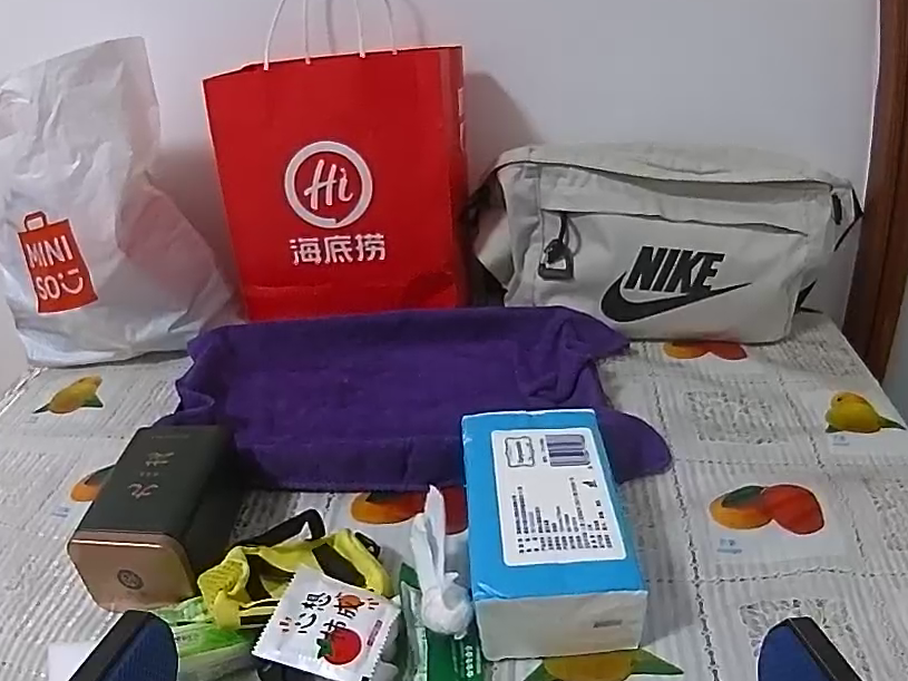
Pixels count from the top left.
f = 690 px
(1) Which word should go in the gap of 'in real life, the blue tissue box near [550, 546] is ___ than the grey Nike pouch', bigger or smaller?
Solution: Smaller
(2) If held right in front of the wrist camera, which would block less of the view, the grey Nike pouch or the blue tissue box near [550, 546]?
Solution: The blue tissue box
